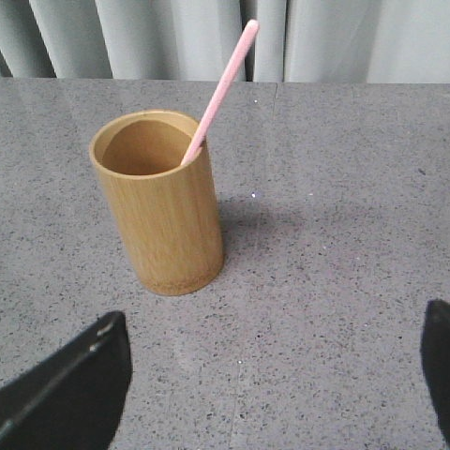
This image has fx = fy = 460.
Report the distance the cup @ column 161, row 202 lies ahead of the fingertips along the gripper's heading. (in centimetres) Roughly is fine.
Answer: Approx. 19 centimetres.
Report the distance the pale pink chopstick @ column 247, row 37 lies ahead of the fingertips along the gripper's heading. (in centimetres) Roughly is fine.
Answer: Approx. 17 centimetres.
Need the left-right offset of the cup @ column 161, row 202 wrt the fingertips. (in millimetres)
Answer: Left by 78 millimetres.
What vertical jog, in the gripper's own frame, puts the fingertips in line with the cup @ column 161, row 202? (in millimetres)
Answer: Down by 29 millimetres.
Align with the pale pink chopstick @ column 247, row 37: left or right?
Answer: Left.
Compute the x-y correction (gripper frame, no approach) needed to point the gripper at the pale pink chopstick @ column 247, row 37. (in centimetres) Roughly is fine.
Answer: Left by 2 centimetres, up by 7 centimetres.
